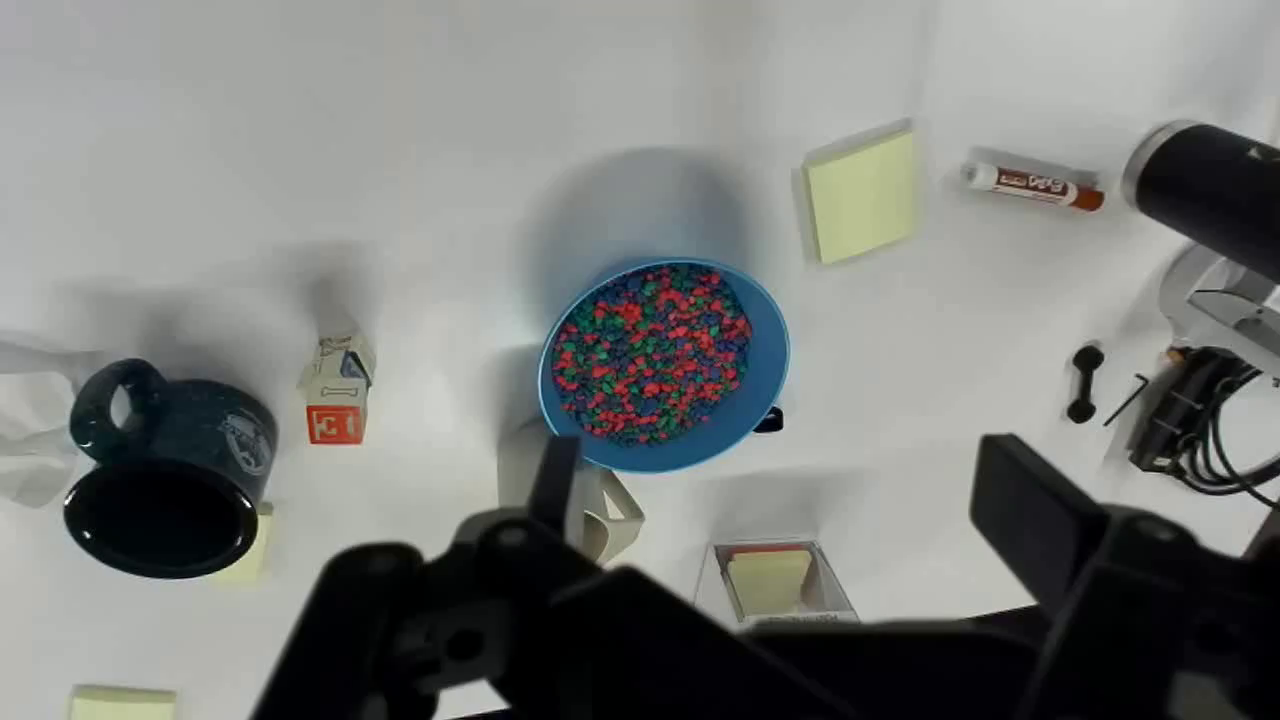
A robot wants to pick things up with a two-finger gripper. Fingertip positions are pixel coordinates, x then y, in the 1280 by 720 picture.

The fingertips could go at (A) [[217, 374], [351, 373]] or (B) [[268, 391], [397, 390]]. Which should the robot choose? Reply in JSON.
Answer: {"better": "B", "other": "finger_hits_object"}

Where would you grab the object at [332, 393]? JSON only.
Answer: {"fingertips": [[286, 386], [382, 403]]}

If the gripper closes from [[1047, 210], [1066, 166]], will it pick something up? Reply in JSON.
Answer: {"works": true}

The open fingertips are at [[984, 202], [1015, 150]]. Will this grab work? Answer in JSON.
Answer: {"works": true}

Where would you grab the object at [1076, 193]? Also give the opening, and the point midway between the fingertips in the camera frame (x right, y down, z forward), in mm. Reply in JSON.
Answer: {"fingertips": [[1020, 207], [1046, 159]], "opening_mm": 37, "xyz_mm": [288, -134, 546]}

